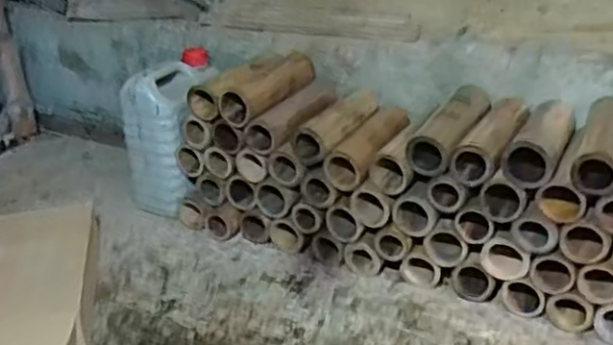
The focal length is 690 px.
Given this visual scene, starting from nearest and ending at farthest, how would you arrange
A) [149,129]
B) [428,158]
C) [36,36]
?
[428,158] < [149,129] < [36,36]

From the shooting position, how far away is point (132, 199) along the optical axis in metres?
1.139

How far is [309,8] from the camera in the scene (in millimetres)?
1109

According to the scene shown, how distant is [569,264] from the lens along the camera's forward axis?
826 millimetres

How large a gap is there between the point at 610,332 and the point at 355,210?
345 millimetres

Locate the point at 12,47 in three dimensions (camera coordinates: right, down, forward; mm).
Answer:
(-580, -246, 1344)

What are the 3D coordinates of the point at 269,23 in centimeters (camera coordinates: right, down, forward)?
(-6.2, -25.0, 114.7)

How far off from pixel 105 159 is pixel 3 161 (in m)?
0.191

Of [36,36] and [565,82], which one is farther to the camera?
[36,36]

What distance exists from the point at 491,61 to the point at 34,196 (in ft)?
2.626

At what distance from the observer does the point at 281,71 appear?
102.1cm

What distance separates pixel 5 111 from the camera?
134.8 cm

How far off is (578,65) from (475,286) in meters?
0.321

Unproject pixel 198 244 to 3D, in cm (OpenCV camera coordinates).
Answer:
(-16.5, 10.9, 104.7)

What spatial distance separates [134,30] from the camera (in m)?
1.254

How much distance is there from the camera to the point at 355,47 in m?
1.048

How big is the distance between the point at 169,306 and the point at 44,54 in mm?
734

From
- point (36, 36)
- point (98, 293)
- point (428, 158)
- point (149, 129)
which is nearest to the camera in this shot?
point (428, 158)

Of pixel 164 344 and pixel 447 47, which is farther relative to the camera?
pixel 447 47

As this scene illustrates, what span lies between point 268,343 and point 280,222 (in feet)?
0.685

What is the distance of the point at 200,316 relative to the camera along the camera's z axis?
0.901 m

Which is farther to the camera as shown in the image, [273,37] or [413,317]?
[273,37]

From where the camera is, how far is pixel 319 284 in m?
0.949
